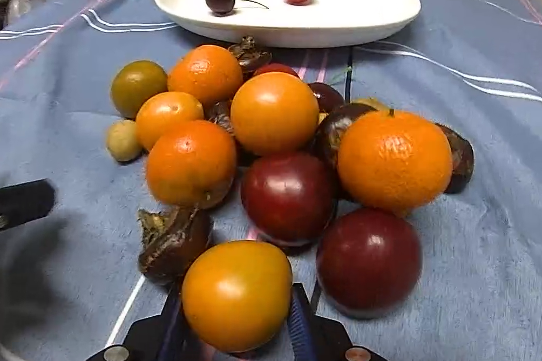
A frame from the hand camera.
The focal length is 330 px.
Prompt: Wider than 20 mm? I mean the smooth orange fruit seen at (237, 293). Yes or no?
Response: Yes

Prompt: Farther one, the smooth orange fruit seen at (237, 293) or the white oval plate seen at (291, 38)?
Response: The white oval plate

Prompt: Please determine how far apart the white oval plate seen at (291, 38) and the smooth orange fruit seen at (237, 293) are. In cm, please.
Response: 17.9 cm

